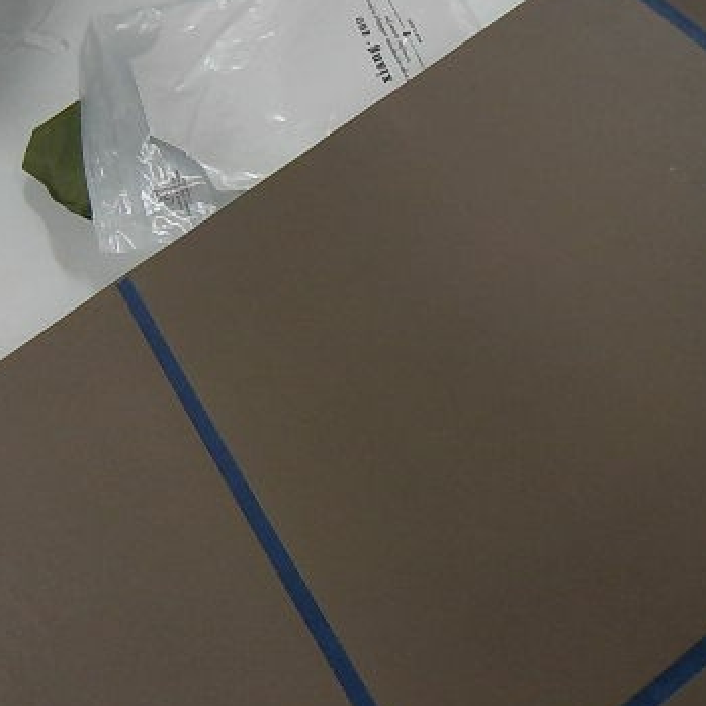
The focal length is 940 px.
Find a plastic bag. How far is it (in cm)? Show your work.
Pixel: (207, 94)
Opposite edges: (83, 145), (474, 29)
Size in pixels = √((474 − 83)² + (145 − 29)²) = 408 px
Physical size ≈ 34.2 cm
Depth = focal length × physical size ÷ size in pixels = 940 × 34.2 ÷ 408 = 78.8 cm
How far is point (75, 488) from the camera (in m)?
0.558
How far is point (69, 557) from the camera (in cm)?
53.8
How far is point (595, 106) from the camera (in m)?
0.615
